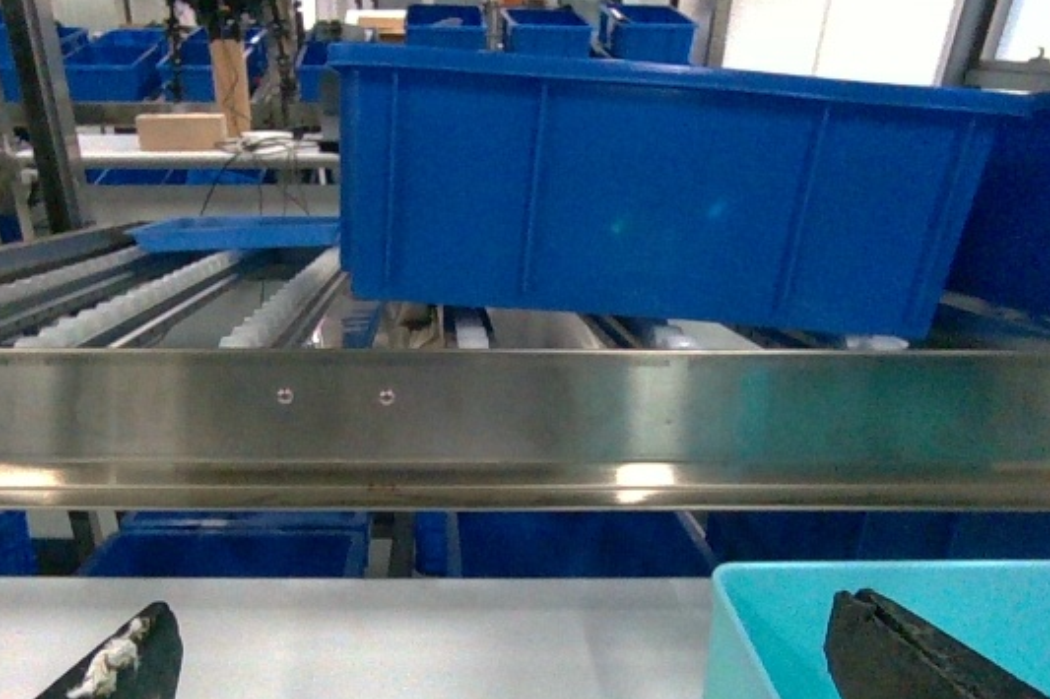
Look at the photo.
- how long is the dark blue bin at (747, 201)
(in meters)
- 0.445 m
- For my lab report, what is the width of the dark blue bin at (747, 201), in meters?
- 0.170 m
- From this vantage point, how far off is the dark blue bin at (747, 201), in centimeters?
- 56.0 cm
